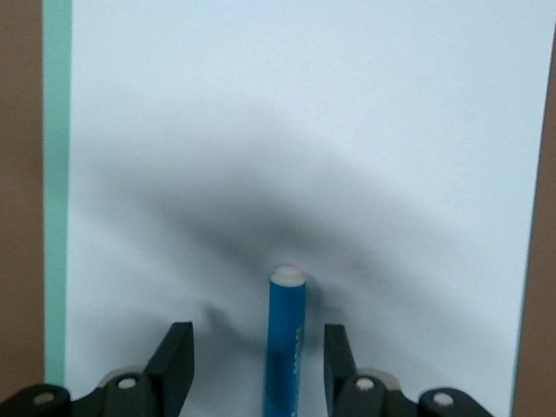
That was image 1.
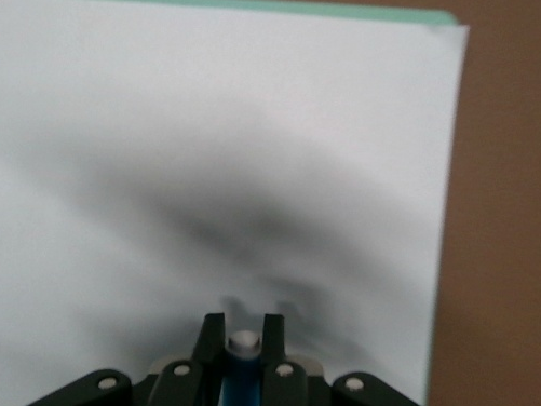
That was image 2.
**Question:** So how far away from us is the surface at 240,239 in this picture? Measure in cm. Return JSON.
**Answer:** {"result_cm": 19}

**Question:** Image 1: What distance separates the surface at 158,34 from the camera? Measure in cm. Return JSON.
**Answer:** {"result_cm": 19}

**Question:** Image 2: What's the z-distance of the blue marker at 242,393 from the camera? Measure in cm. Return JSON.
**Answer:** {"result_cm": 15}

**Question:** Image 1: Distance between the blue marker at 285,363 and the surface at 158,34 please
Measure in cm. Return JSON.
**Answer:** {"result_cm": 16}

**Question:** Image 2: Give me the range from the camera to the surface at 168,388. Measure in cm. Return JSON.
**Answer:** {"result_cm": 11}

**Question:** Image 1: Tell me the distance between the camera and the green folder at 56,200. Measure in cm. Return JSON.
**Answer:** {"result_cm": 20}

